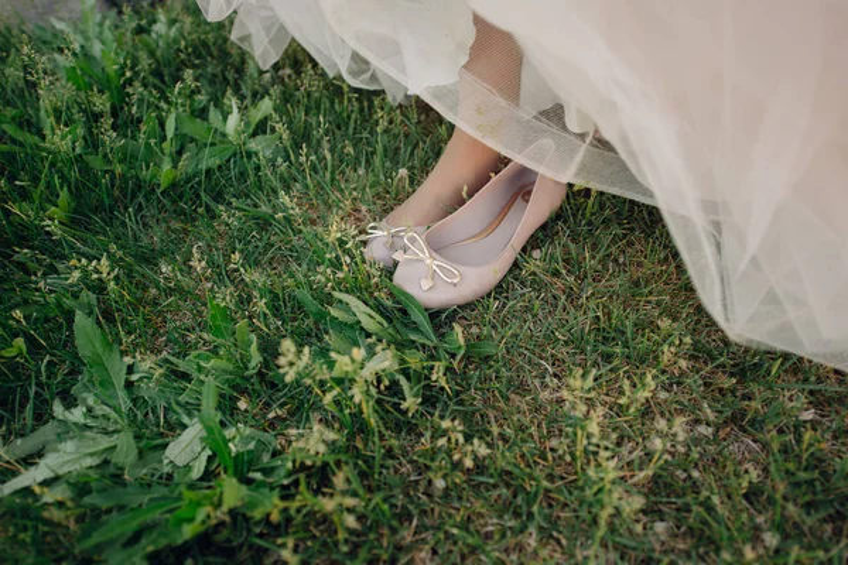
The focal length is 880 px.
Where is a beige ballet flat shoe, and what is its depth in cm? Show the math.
Location: (477, 239)
Edge pixels: (410, 293), (556, 181)
Size in the image = √((556 - 410)² + (293 - 181)²) = 184 px
True size ≈ 20.9 cm
Depth = focal length × true size / size in the image = 880 × 20.9 / 184 = 100.0 cm
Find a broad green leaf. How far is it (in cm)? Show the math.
Location: (102, 362)
Edge pixels: (78, 311), (123, 411)
Size in the image = √((123 - 78)² + (411 - 311)²) = 110 px
True size ≈ 11.1 cm
Depth = focal length × true size / size in the image = 880 × 11.1 / 110 = 88.8 cm
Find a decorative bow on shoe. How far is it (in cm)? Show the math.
Location: (428, 260)
Edge pixels: (403, 242), (455, 284)
Size in the image = √((455 - 403)² + (284 - 242)²) = 67 px
True size ≈ 7.3 cm
Depth = focal length × true size / size in the image = 880 × 7.3 / 67 = 95.9 cm
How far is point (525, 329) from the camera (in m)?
0.935
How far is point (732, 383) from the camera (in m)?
0.872
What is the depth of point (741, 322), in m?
0.811
